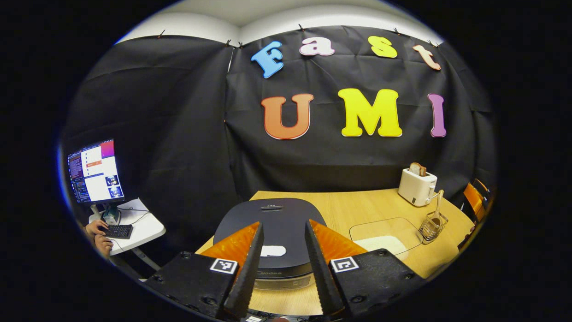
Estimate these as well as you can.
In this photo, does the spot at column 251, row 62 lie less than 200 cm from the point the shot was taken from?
yes
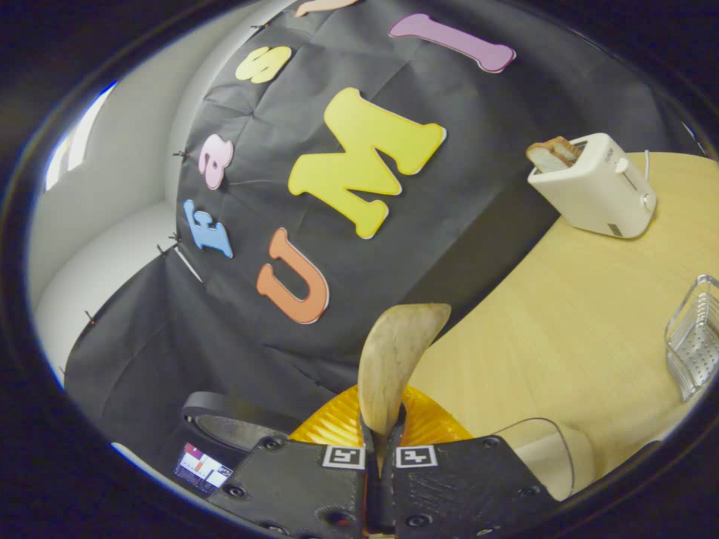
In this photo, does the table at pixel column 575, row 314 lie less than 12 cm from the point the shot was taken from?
no
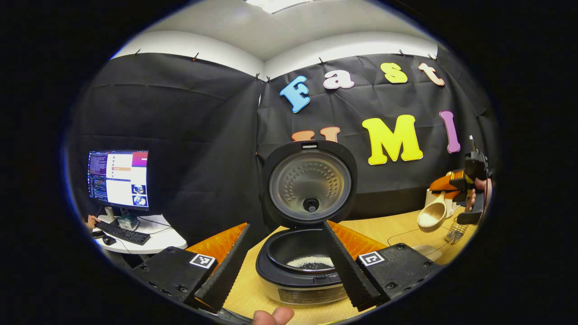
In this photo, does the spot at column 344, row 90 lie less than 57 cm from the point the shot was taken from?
no
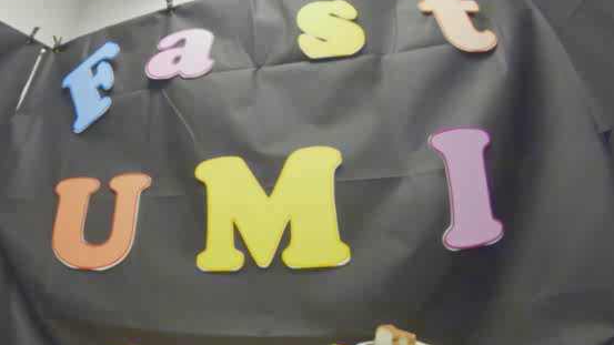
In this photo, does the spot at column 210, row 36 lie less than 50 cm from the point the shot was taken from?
no
